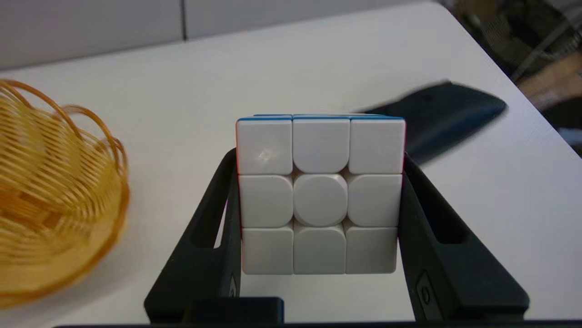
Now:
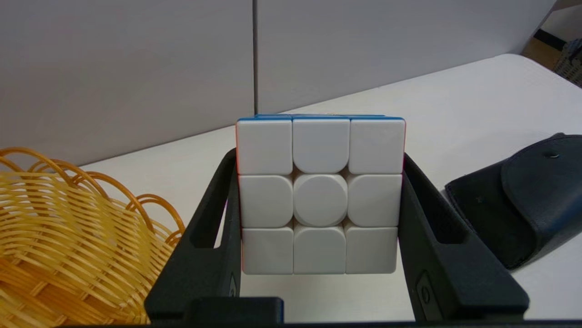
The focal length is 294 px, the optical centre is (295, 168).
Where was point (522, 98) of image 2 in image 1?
[431, 47]
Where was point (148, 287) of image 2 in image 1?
[81, 187]
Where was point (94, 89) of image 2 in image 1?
out of view
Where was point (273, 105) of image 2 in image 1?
[203, 29]
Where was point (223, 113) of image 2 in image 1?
[150, 33]
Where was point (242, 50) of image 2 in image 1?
out of view
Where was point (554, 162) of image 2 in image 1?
[428, 104]
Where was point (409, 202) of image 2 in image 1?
on the gripper
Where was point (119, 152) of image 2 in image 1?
[36, 63]
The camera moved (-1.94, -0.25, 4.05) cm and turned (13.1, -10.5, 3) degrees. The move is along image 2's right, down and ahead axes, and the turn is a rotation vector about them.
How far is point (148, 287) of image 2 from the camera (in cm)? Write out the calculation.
Match in image 1: (81, 187)
Lens distortion: small
Corrected for the turn = (81, 187) rotated by (-13.1, 10.5, -3) degrees = (150, 260)
Shift in y = 260 - 287 = -27 px
Pixels from centre = 260 - 168 = 92 px
Depth = (focal length * move down - pixels from centre * move ahead) / shift = (294 * (-0.25) - 92 * 4.05) / (-27) = (-73.5 - 372.6) / (-27) = -446.1 / (-27) = 16.5 cm
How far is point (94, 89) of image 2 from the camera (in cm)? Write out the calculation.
Match in image 1: out of view, so can't triangulate
Depth by eye ≈ 19.6 cm
